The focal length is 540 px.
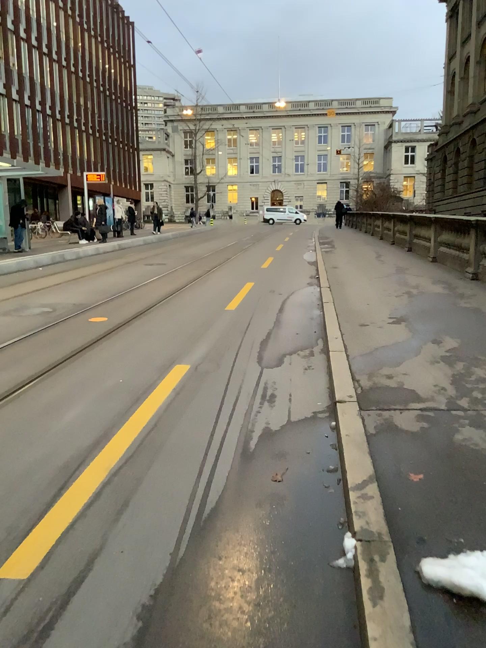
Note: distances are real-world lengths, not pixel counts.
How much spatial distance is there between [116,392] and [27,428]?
0.83m

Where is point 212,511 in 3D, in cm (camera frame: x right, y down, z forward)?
(-15, 96, 267)

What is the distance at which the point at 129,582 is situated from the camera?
85.4 inches

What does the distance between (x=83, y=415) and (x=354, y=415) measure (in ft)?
6.42

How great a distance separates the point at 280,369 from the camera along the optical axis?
4.90 m

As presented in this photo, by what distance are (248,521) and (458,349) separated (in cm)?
314

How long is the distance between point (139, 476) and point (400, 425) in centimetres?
164

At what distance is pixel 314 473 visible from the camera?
119 inches

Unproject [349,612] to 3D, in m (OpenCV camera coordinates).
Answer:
(0.39, 1.09, 1.98)

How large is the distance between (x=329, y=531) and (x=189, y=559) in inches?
25.4

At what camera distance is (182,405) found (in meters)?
4.11

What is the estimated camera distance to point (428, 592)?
1957mm

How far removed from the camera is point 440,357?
187 inches

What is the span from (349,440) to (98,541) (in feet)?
5.23

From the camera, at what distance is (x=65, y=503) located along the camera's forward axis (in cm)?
275

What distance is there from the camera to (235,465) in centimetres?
314

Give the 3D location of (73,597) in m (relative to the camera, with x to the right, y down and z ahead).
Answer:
(-0.65, 1.09, 2.09)

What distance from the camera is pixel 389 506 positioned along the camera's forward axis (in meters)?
2.53
